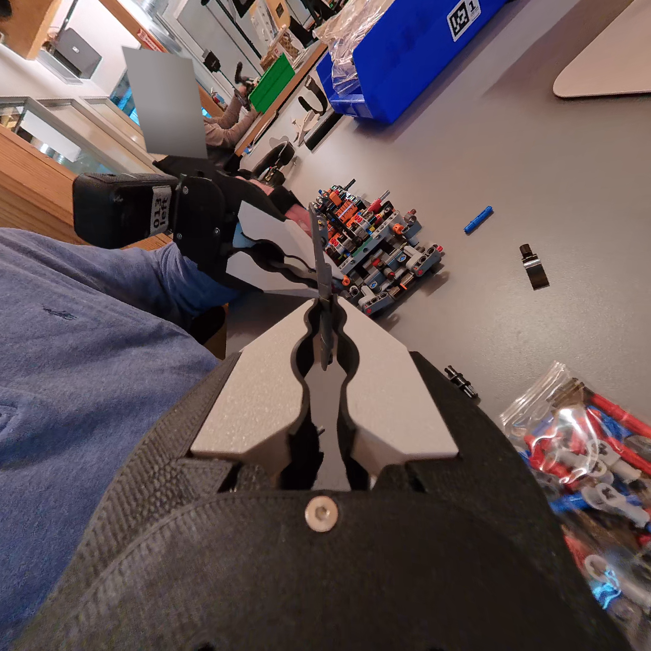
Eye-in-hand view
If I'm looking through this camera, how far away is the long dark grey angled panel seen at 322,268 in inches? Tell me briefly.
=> Depth: 5.4 inches.
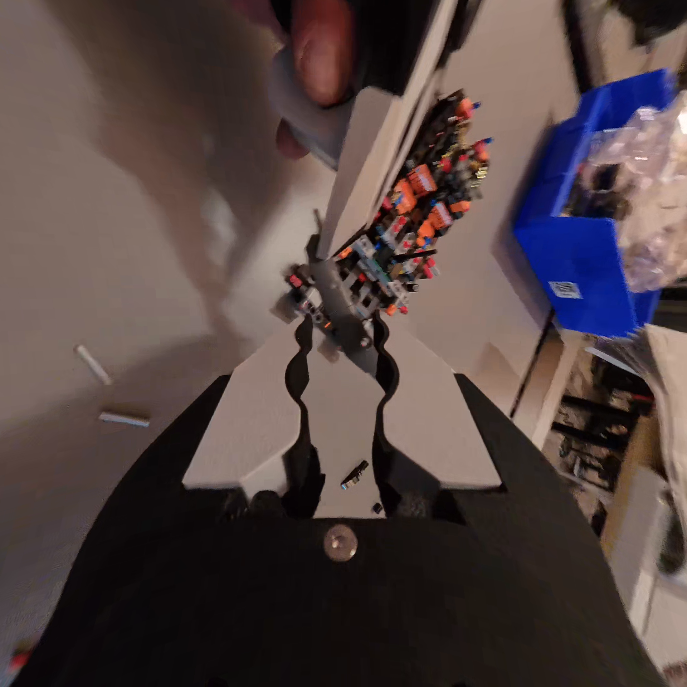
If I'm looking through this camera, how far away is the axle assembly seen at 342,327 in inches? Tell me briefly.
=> Depth: 5.7 inches.
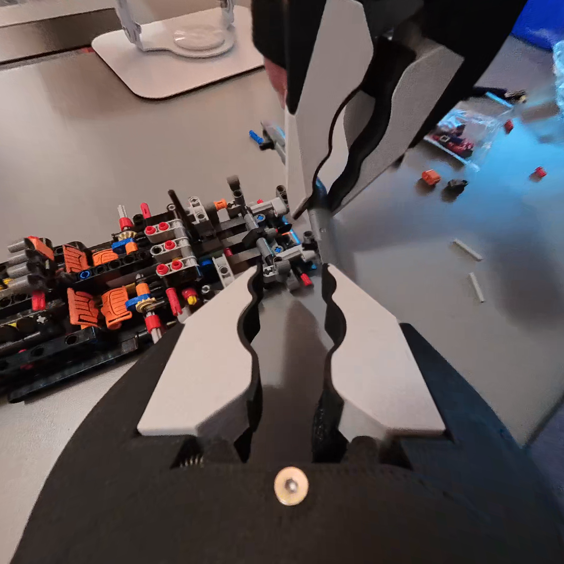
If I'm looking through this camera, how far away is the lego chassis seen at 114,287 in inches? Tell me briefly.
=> Depth: 6.9 inches.
